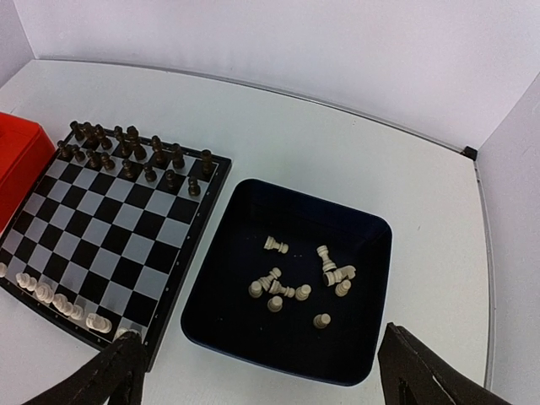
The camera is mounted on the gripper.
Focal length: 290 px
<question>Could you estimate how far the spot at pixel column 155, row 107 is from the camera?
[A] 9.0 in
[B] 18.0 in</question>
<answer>B</answer>
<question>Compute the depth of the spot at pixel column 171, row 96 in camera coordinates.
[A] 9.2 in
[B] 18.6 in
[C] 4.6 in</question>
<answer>B</answer>
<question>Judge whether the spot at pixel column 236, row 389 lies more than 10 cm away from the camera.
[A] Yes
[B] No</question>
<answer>A</answer>
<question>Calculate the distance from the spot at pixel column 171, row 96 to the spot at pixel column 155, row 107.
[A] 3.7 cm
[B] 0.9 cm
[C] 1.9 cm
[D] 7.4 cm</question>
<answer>A</answer>
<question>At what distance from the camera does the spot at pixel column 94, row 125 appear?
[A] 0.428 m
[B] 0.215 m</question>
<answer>A</answer>
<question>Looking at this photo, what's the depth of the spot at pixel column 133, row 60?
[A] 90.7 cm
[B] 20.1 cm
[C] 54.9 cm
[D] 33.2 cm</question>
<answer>C</answer>
